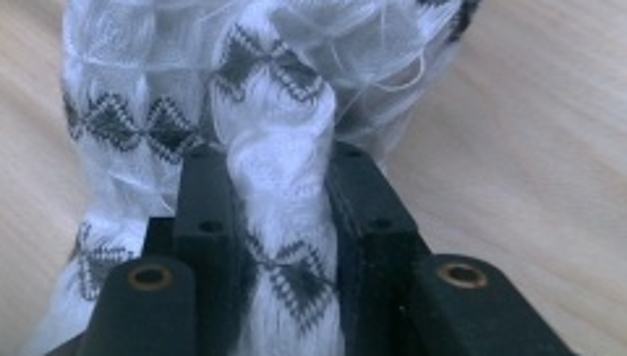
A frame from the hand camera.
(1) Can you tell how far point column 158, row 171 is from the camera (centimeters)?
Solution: Approximately 9.9 centimeters.
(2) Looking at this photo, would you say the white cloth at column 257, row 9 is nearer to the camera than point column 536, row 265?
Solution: yep
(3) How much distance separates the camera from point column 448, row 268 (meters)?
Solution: 0.076 meters.
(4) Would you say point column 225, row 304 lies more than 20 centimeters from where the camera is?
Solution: nope
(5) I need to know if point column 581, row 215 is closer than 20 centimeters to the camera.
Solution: yep
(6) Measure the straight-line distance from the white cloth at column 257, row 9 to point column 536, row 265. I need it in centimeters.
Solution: Estimated: 8.4 centimeters.
